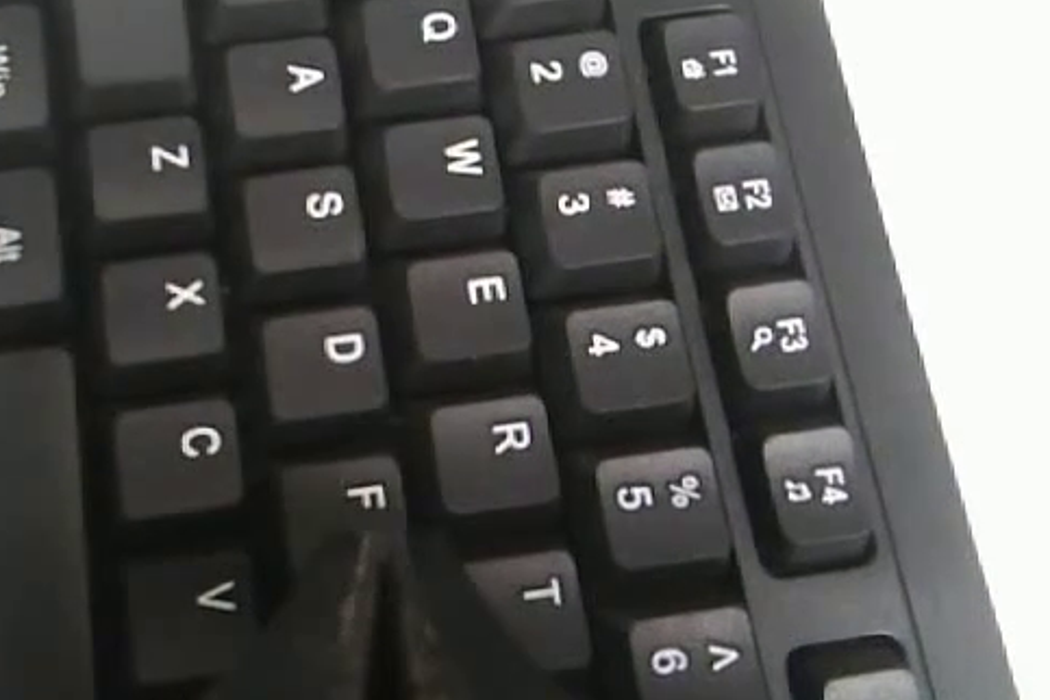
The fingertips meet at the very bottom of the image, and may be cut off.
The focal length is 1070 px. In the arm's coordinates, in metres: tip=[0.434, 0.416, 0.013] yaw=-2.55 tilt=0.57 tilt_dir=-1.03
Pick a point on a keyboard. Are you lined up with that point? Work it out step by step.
Keyboard: pixel (248, 225)
Going straight down, the gripper lands at: (382, 665)
Error right in the picture: about -0.018 m
Error up in the picture: about 0.054 m
Picture right, in the arm's axes = (cos(yaw), sin(yaw)) = (cos(-2.55), sin(-2.55)) = (-0.830, -0.558)
Picture up, in the arm's axes = (-sin(yaw), cos(yaw)) = (0.558, -0.830)
Move = error right * picture right + error up * picture up = -0.018 * (-0.830, -0.558) + 0.054 * (0.558, -0.830) = (0.045, -0.035) m
Target = tip + move = (0.434, 0.416) + (0.045, -0.035) = (0.479, 0.381) m
Length of the move = sqrt(0.045^2 + (-0.035)^2) = 0.057 m
Lined up (within 0.02 m)? 0.057 >= 0.02, so no
